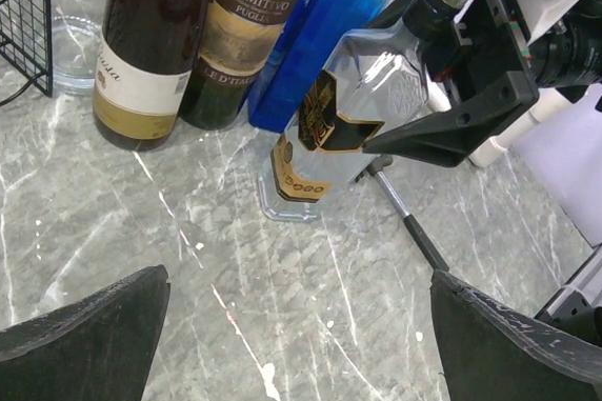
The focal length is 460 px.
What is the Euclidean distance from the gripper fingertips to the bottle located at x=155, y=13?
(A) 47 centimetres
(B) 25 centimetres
B
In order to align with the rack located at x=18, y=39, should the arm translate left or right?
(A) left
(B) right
A
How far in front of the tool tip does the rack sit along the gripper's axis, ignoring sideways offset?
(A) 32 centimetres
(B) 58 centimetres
A
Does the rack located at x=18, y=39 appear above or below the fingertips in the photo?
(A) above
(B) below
A
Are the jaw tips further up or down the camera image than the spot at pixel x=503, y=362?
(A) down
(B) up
B
